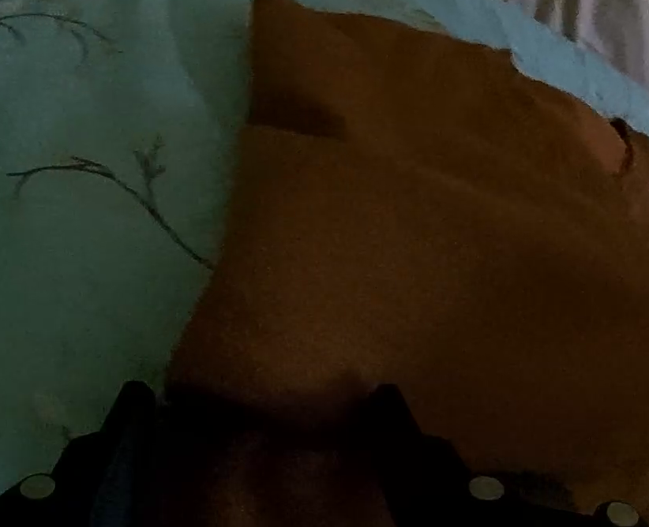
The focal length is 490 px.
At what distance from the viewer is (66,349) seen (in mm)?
114

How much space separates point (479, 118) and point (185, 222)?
0.167 metres

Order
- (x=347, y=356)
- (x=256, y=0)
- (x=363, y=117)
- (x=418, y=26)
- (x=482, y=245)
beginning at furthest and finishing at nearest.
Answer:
(x=418, y=26) → (x=256, y=0) → (x=363, y=117) → (x=482, y=245) → (x=347, y=356)

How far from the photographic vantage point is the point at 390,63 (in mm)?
228

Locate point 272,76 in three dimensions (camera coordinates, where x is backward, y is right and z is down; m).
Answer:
(-0.182, -0.019, -0.074)

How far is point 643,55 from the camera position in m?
0.416

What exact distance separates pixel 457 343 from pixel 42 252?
4.91 inches

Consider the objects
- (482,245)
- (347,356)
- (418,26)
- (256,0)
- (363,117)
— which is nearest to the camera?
(347,356)

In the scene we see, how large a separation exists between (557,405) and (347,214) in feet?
0.294

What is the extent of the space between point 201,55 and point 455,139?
11.9 centimetres

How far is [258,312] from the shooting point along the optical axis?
11.9cm

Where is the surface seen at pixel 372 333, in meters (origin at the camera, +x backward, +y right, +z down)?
(-0.127, 0.013, 0.018)

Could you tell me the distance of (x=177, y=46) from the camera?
0.200 meters

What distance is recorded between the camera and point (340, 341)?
12.3 centimetres

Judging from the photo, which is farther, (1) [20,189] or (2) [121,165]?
(2) [121,165]

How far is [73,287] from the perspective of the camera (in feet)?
0.410

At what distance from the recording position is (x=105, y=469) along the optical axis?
0.077 m

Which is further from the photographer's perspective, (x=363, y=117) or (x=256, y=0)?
(x=256, y=0)

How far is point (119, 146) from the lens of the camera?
0.526 feet

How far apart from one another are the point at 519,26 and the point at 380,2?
15.6 centimetres

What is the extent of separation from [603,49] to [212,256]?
48.6cm

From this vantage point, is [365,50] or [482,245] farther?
[365,50]

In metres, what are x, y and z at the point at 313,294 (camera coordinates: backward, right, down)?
(-0.126, -0.003, 0.008)
